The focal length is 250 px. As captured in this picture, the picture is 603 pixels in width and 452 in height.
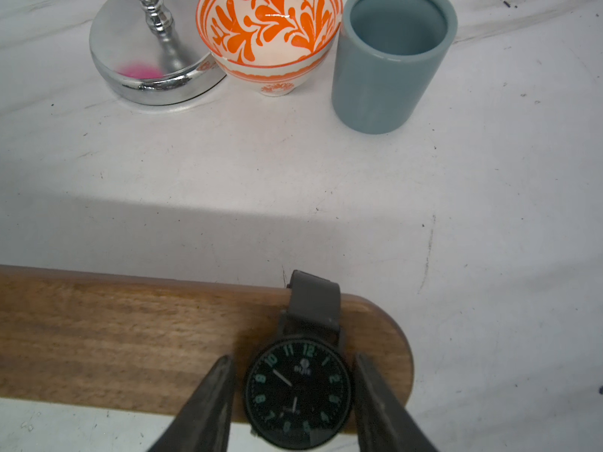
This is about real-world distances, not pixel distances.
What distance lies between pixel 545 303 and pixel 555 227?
6.0 cm

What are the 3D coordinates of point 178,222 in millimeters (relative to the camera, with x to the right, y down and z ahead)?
(-102, -2, 204)

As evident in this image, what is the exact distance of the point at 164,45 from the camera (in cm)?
23.5

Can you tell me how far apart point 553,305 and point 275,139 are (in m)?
0.245

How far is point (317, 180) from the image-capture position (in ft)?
0.717

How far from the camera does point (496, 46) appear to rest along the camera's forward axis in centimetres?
27.0

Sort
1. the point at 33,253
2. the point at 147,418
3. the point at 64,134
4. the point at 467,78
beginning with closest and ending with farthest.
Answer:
the point at 147,418, the point at 33,253, the point at 64,134, the point at 467,78

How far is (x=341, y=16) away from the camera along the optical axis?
19.2 centimetres

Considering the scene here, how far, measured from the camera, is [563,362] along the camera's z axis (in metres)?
0.179

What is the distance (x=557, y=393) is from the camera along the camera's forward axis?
174mm

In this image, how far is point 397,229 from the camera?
0.677ft

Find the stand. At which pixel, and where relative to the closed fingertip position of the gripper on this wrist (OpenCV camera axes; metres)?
(115, 333), offset (-0.073, -0.009, 0.006)

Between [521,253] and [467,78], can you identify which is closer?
[521,253]

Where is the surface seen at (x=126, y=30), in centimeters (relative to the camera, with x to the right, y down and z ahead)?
(-17.0, -17.7, 23.8)

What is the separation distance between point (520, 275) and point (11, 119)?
0.467 meters

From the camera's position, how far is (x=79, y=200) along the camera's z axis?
0.685 feet

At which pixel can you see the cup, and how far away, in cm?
(381, 86), 18.1 cm

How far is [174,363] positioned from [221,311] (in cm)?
2.8

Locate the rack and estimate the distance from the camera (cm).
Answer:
(150, 74), 22.7 cm

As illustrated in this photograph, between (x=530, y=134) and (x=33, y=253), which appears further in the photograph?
(x=530, y=134)
